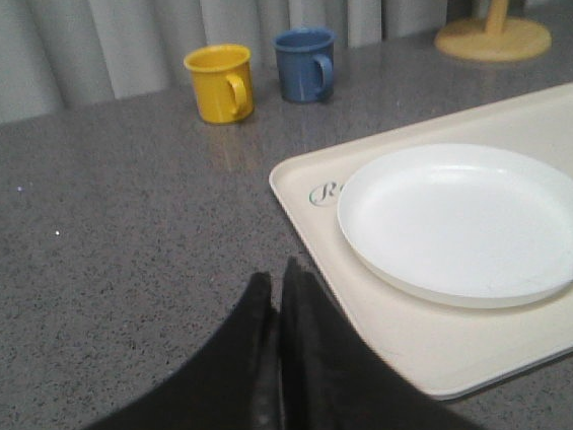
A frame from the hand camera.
Does the spot at pixel (253, 234) sit beyond the 31 centimetres mark from the camera? True or false?
Answer: true
Does the spot at pixel (434, 303) sit beyond the 20 centimetres mark from the camera? True or false?
Answer: true
Does the spot at pixel (343, 170) sit beyond the 80 centimetres mark from the camera? True or false?
Answer: false
Does the spot at pixel (338, 420) sit beyond the 4 centimetres mark from the camera? True or false?
Answer: true
